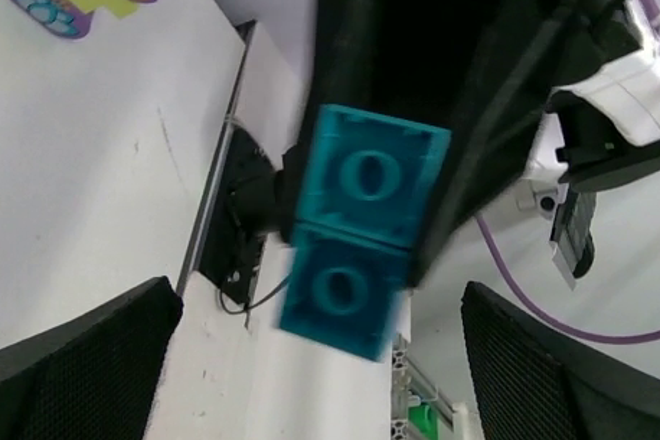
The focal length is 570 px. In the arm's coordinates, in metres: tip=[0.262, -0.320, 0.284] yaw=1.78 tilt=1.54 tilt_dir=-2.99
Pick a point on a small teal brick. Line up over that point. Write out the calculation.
Small teal brick: pixel (375, 163)
Going straight down, the gripper lands at: (314, 288)
Error right in the image ≈ -0.011 m, after correcting for the viewing angle (in raw pixels, the point is right of the landing spot)
Error up in the image ≈ 0.026 m
Image right, in the arm's axes = (cos(yaw), sin(yaw)) = (cos(1.78), sin(1.78)) = (-0.208, 0.978)
Image up, in the arm's axes = (-sin(yaw), cos(yaw)) = (-0.978, -0.208)
Move = error right × image right + error up × image up = -0.011 × (-0.208, 0.978) + 0.026 × (-0.978, -0.208) = (-0.023, -0.016) m
New position = tip + move = (0.262, -0.320) + (-0.023, -0.016) = (0.239, -0.336) m
Distance to move = √((-0.023)² + (-0.016)²) = 0.028 m
Lined up before moving (within 0.02 m)? 0.028 ≥ 0.02, so no
